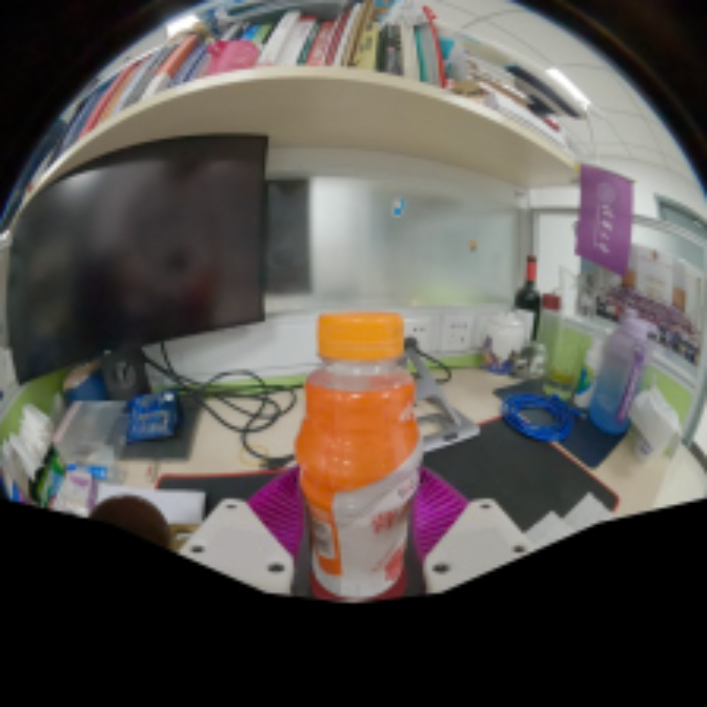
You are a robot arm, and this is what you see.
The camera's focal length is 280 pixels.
**Question:** I'd like to know the distance between the glossy paper-like label @ 358,500 and pixel 137,396. Use a full sentence.
**Answer:** The Euclidean distance from the glossy paper-like label @ 358,500 to pixel 137,396 measures 50.7cm.

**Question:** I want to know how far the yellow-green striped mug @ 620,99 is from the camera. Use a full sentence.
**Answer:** This image doesn't seem to have a yellow-green striped mug in it.

**Question:** Which one is less deep in the scene, pixel 525,380 or the smooth pale desk @ 225,449? Use a full sentence.
**Answer:** Of the smooth pale desk @ 225,449 and pixel 525,380, the one nearer the lens is the smooth pale desk @ 225,449.

**Question:** Pixel 285,459 or the smooth orange plastic cap: which one is nearer the camera? Use a full sentence.
**Answer:** Depth-wise, of pixel 285,459 and the smooth orange plastic cap, the nearer is the smooth orange plastic cap.

**Question:** What distance is pixel 288,203 from the camera at? Use a full sentence.
**Answer:** The camera sees pixel 288,203 at a depth of 44.6cm.

**Question:** Range to the cluttered desk @ 506,475? Use a full sentence.
**Answer:** The cluttered desk @ 506,475 appears at a camera distance of 30.1cm.

**Question:** What's the depth to pixel 380,471? Use a full sentence.
**Answer:** Pixel 380,471 has a depth from the camera of 9.1cm.

